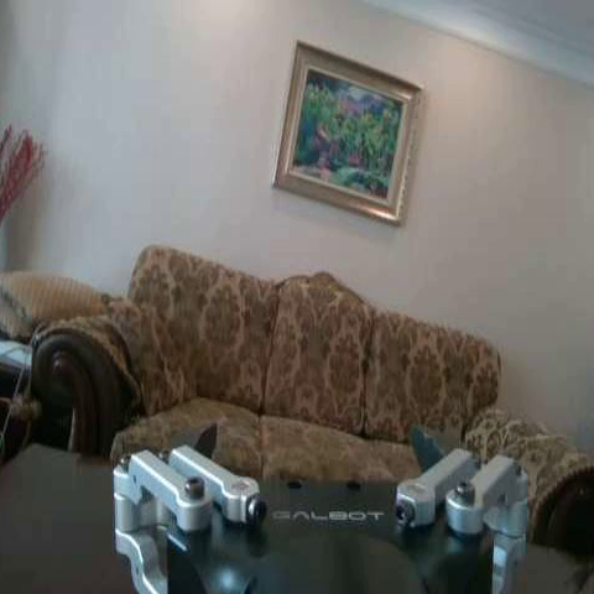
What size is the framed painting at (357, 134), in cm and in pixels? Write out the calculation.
True size ≈ 78.1 cm
Edge pixels: (285, 123), (413, 144)
Apparent size = √((413 − 285)² + (144 − 123)²) = 130 px
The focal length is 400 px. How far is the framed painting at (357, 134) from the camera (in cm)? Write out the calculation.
Depth = focal length × true size / apparent size = 400 × 78.1 / 130 = 240.3 cm
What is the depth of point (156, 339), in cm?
163.7
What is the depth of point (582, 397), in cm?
259.9
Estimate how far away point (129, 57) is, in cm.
224.3
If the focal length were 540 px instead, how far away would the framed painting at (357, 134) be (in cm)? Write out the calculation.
Depth = focal length × true size / apparent size = 540 × 78.1 / 130 = 324.4 cm
